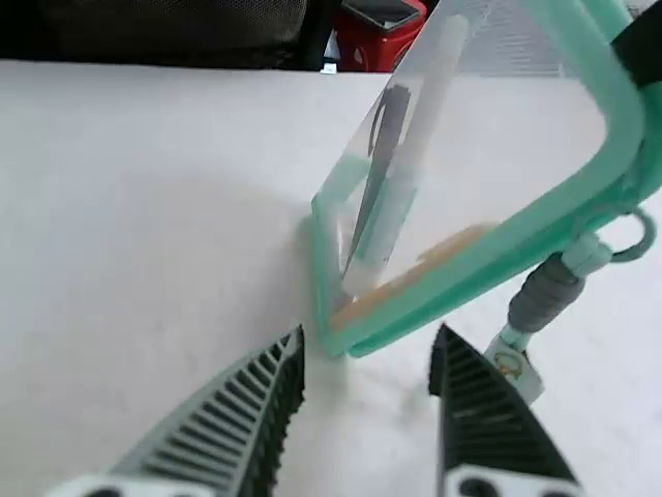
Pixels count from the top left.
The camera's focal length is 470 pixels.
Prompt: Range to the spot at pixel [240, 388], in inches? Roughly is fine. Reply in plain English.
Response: The spot at pixel [240, 388] sits about 4 inches away.

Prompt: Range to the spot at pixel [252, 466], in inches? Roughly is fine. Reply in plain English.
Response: The spot at pixel [252, 466] sits about 3 inches away.

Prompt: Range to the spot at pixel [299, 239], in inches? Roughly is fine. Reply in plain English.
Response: The spot at pixel [299, 239] sits about 13 inches away.

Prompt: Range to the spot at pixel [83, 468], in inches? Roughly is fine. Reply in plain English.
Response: The spot at pixel [83, 468] sits about 9 inches away.

